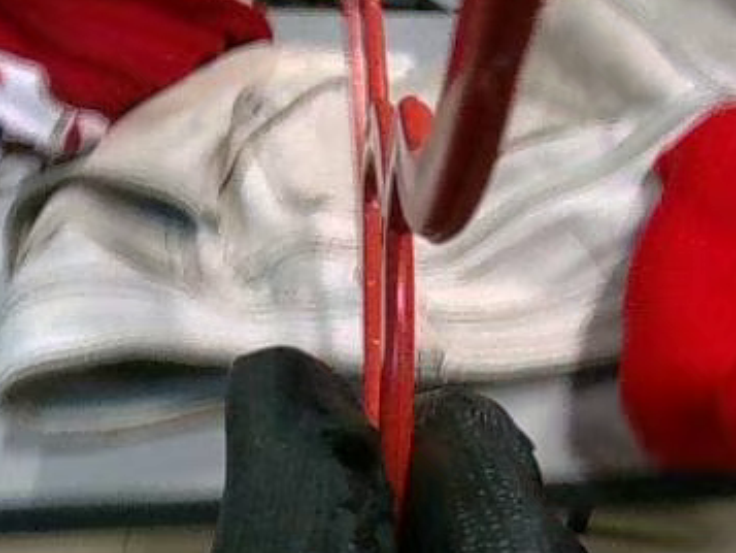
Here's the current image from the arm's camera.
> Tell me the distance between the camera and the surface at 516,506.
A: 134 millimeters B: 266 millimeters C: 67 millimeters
C
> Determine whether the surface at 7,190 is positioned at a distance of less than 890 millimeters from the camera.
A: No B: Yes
B
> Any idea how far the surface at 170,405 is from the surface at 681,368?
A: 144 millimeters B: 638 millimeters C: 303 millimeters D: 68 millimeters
A
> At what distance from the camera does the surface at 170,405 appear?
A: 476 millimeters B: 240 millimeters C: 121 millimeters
B
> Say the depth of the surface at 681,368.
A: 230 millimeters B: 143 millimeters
A
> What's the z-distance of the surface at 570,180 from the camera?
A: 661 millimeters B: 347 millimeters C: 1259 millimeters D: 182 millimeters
B
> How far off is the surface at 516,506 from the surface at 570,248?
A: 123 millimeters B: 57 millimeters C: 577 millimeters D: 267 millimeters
D
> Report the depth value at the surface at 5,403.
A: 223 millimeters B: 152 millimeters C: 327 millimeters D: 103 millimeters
A
